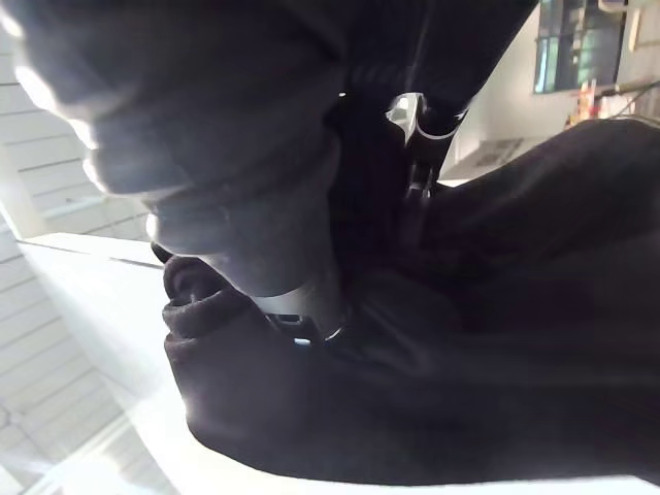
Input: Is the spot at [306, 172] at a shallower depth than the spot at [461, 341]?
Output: Yes
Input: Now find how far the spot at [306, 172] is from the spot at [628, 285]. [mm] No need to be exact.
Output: I get 76 mm.
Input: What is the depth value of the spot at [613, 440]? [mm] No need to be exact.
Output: Approximately 60 mm.
